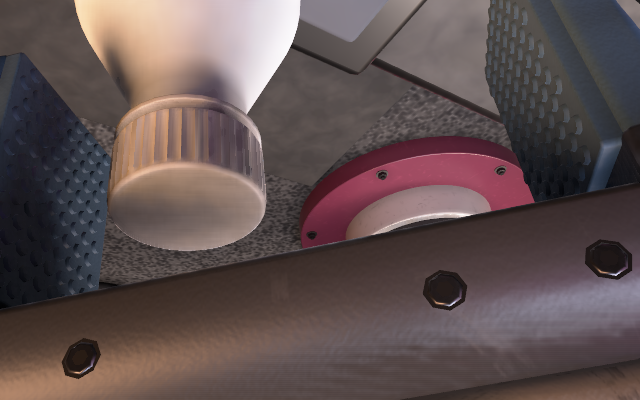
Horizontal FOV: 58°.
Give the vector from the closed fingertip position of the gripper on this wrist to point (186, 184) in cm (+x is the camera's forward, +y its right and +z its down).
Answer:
(-1.8, -1.5, 2.7)

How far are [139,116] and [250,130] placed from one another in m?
0.02

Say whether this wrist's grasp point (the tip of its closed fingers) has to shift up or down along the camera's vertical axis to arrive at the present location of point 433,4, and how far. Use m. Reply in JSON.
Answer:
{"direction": "up", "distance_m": 0.093}

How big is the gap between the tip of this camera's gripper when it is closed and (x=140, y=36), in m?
0.03

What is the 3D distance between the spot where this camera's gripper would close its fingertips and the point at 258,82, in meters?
0.01

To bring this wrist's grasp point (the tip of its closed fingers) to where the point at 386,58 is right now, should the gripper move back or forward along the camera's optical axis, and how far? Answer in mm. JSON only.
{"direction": "forward", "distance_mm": 265}

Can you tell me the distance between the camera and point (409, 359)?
0.06m

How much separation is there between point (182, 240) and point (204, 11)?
51 mm

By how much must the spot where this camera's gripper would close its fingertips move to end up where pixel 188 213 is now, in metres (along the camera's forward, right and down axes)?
(-0.010, -0.017, 0.033)

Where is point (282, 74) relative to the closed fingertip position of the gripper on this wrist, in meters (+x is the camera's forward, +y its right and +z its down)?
(0.824, -0.052, -0.178)

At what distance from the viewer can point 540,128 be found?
4.06 inches

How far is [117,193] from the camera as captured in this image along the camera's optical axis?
10.9 cm

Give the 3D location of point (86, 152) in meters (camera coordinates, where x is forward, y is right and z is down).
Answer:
(0.134, -0.055, -0.011)

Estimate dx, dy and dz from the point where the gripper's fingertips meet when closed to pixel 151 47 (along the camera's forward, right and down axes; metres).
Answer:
(-0.002, -0.027, -0.003)

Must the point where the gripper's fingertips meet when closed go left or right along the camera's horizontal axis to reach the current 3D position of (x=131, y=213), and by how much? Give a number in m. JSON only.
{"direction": "left", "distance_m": 0.028}

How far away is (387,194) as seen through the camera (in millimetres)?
1232

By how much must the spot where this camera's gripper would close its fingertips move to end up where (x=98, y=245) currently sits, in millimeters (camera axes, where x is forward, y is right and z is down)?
(2, -40, 40)

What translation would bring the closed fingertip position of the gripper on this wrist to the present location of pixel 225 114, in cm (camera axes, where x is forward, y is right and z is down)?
(-1.1, -0.9, 1.3)

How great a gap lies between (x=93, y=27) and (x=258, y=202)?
63 millimetres

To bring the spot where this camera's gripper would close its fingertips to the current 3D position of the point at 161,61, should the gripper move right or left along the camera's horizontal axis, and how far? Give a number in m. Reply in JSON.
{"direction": "left", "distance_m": 0.024}
